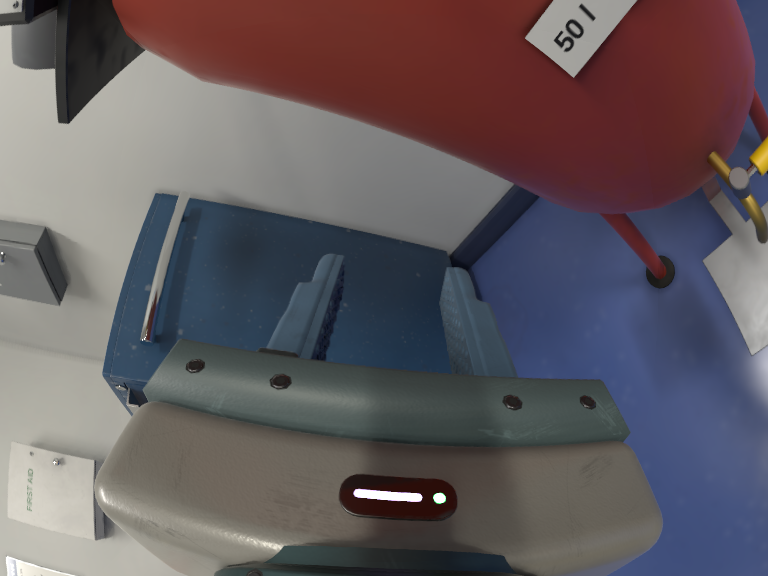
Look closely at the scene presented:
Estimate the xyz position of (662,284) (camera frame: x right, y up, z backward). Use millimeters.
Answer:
(577, 7, -563)

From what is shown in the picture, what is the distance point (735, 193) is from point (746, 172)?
0.022 m

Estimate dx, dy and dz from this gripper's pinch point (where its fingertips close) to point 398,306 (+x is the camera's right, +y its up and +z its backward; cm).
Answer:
(3.1, -4.9, -68.2)

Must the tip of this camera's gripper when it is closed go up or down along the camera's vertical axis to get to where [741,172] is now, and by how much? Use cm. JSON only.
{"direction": "up", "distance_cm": 8.3}

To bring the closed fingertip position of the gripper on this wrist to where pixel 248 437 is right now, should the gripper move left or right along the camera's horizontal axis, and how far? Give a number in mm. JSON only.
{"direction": "left", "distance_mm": 29}

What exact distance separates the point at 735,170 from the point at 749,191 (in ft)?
0.073

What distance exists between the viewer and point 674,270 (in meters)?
0.542

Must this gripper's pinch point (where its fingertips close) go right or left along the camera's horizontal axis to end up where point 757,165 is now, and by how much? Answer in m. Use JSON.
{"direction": "right", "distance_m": 0.277}

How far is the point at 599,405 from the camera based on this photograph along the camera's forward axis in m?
0.070

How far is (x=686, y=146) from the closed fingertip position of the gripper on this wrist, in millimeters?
264

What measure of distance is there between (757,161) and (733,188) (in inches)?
1.28

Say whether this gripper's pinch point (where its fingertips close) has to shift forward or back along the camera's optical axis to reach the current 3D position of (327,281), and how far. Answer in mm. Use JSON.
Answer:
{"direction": "back", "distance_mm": 28}

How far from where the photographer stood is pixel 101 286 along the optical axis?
91.7 cm

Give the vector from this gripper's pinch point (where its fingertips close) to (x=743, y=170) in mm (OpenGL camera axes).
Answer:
(267, 85, 12)

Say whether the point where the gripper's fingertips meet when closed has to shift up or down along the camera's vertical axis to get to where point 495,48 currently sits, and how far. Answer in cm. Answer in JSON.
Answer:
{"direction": "up", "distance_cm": 11.8}

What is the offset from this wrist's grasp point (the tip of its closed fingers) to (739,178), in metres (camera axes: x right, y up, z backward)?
(0.264, 0.079, 0.008)

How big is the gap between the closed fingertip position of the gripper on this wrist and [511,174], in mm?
202

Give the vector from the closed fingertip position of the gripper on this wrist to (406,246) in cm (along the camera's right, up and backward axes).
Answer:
(6.0, 11.5, -83.0)

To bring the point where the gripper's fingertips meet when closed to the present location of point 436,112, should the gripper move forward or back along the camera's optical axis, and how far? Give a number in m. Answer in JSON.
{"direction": "forward", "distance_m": 0.040}

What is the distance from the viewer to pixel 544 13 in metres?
0.115
